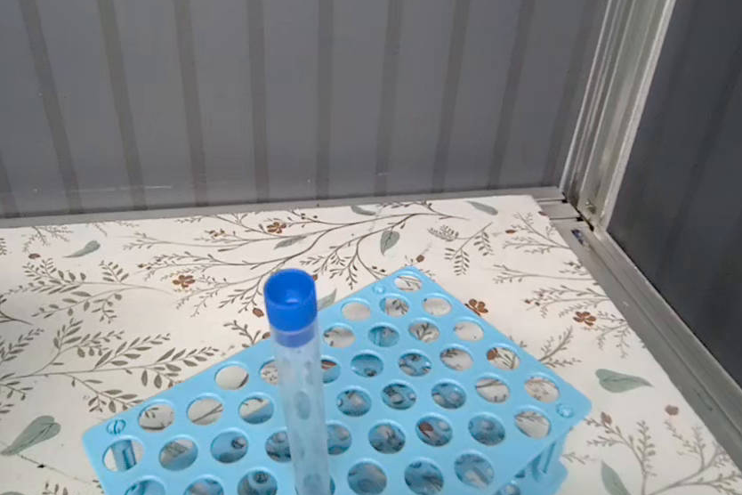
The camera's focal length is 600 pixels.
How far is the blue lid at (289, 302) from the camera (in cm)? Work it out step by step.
True size ≈ 1.8 cm
Edges: (286, 269), (293, 332)
Size in pixels = √((293 − 286)² + (332 − 269)²) = 63 px
Distance from the camera = focal length × true size ÷ size in pixels = 600 × 1.8 ÷ 63 = 17.1 cm
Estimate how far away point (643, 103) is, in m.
0.516
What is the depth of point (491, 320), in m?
0.415
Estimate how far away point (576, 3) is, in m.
0.503
